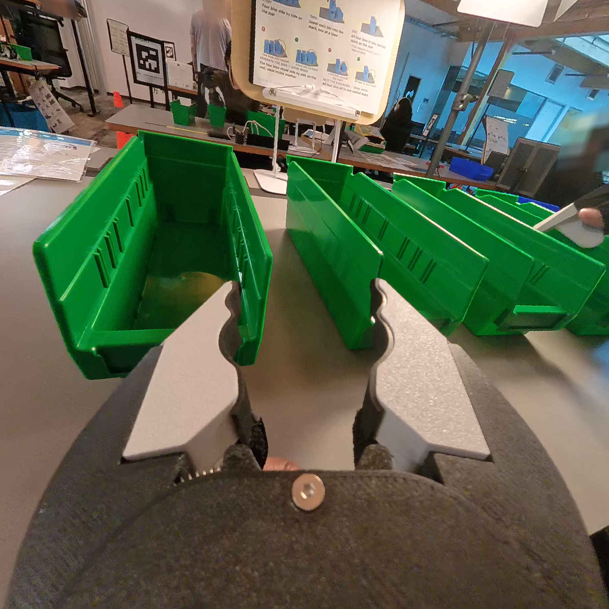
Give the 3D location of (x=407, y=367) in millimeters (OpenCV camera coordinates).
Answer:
(31, 19, 81)

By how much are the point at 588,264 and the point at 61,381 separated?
1.535 feet

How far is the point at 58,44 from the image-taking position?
154.41 inches

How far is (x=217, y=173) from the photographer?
1.172 ft

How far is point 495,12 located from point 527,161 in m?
1.443

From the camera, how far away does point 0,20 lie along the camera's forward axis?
367.8 centimetres

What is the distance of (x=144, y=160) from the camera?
0.316 metres

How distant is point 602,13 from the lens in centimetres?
432.6

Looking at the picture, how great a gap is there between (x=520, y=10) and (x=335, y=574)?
0.973 meters

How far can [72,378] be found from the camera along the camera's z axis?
0.180m

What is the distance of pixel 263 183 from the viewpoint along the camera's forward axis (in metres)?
0.588

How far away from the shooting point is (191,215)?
0.379 metres

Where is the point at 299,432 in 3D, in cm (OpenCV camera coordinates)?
(-0.4, 8.6, 18.1)

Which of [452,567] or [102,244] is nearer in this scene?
[452,567]

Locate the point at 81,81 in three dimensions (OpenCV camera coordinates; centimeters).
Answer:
(-383.5, -383.4, 476.5)

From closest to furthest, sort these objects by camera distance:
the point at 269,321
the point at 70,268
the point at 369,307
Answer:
the point at 70,268 < the point at 369,307 < the point at 269,321

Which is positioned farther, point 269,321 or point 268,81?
point 268,81

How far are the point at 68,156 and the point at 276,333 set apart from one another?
1.751ft

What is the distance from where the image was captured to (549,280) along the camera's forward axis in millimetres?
308

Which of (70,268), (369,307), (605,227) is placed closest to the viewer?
(70,268)

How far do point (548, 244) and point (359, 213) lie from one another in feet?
0.732

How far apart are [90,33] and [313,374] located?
7080 mm

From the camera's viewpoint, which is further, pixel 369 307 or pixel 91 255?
pixel 369 307
